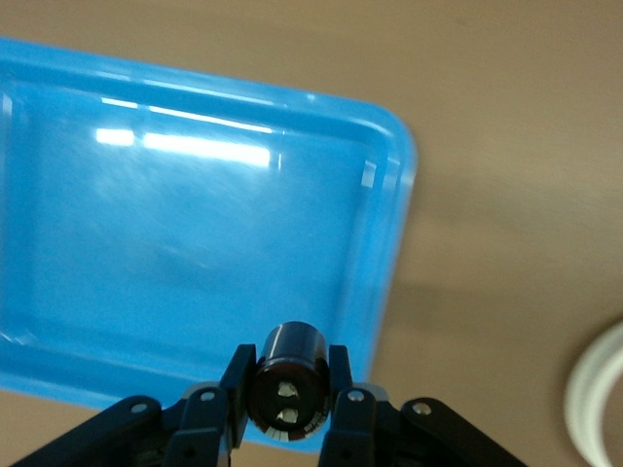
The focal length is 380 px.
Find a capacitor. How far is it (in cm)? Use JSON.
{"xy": [289, 377], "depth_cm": 13.4}
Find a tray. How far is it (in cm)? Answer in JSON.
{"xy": [195, 243], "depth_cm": 29.8}
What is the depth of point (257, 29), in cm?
26.9
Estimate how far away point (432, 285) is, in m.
0.30
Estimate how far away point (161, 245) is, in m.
0.30
